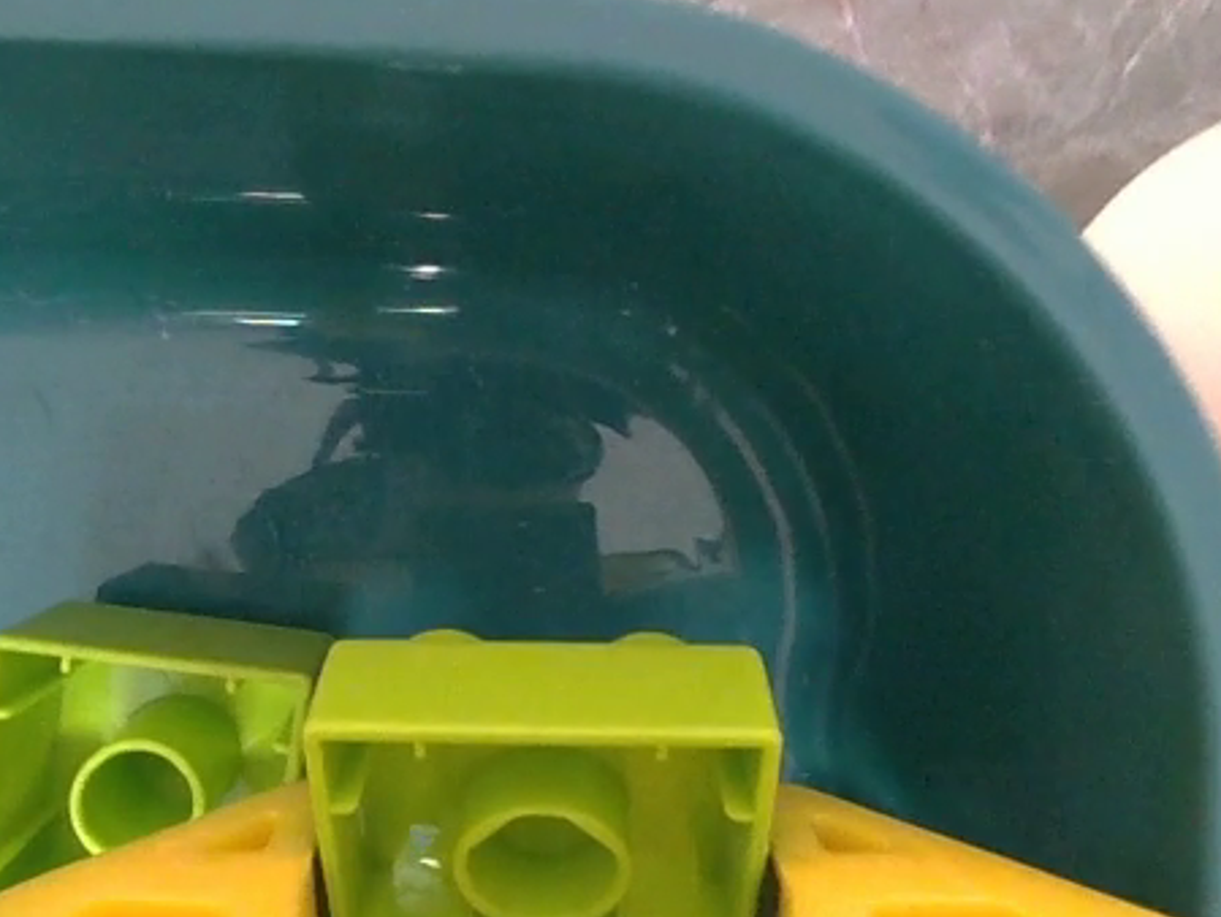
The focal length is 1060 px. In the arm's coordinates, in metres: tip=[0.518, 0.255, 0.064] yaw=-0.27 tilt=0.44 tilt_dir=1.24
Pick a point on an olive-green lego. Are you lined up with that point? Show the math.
Olive-green lego: at (541, 842)
Going straight down, the gripper lands at: (555, 834)
Offset right in the image ~ -0.001 m
Offset up in the image ~ 0.005 m
Image right, in the arm's axes = (cos(yaw), sin(yaw)) = (cos(-0.27), sin(-0.27)) = (0.964, -0.267)
Image up, in the arm's axes = (-sin(yaw), cos(yaw)) = (0.267, 0.964)
Move = offset right * image right + offset up * image up = -0.001 * (0.964, -0.267) + 0.005 * (0.267, 0.964) = (0.000, 0.005) m
Target = tip + move = (0.518, 0.255) + (0.000, 0.005) = (0.518, 0.260) m
Length of the move = sqrt(0.000**2 + 0.005**2) = 0.005 m
Lined up (within 0.02 m)? 0.005 < 0.02, so yes
